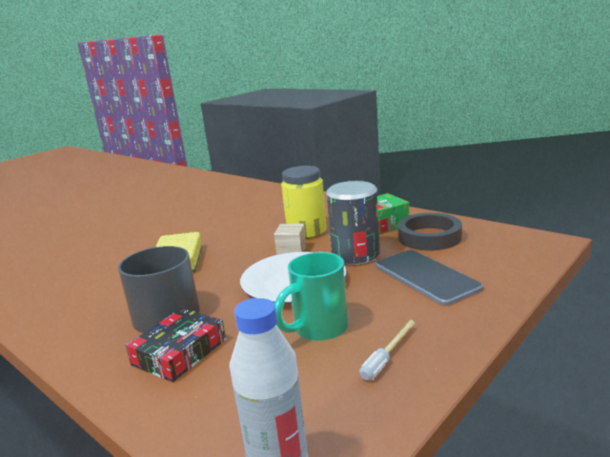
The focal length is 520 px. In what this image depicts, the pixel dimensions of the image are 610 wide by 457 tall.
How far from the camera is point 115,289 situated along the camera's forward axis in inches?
30.54

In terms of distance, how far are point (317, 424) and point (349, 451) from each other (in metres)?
0.044

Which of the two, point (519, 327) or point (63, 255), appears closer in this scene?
point (519, 327)

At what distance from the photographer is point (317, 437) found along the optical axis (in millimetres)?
466

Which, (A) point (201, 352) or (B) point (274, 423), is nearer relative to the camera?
(B) point (274, 423)

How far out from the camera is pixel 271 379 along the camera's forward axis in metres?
0.379

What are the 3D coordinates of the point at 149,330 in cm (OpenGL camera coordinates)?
(-18.0, -11.9, -60.5)

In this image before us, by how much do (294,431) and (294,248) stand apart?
16.95 inches

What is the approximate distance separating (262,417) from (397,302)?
319 millimetres

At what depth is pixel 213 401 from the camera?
1.722 feet

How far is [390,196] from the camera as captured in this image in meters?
0.912

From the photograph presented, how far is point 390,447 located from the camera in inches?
17.65

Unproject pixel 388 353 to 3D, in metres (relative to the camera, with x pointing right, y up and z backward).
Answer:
(0.088, -0.132, -0.549)

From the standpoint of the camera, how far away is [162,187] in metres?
1.263

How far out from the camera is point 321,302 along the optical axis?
1.920ft

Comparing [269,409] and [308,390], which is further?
[308,390]

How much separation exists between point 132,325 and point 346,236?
0.314 meters

